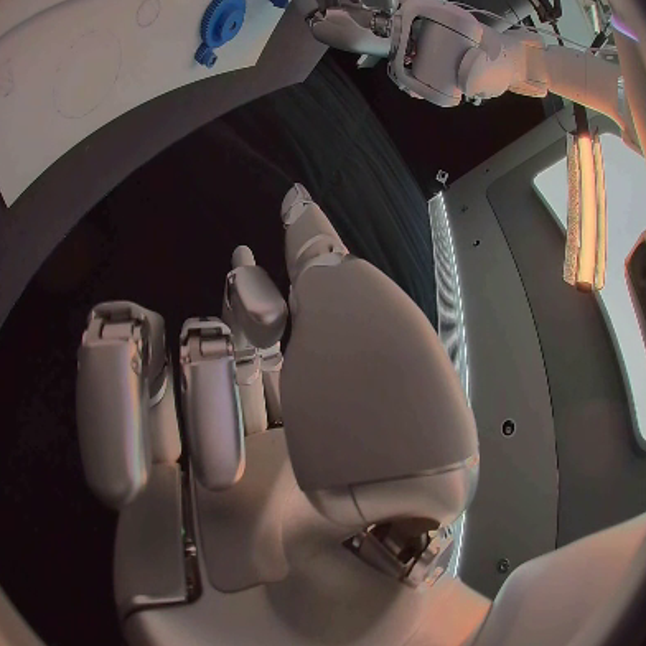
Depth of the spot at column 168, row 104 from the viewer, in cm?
18.2

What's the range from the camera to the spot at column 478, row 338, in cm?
152.8

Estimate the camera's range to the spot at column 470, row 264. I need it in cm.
185.8

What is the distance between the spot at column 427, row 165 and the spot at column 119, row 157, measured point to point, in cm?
324.1

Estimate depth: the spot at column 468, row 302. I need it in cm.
172.4

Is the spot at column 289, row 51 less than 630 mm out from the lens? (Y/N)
Y.

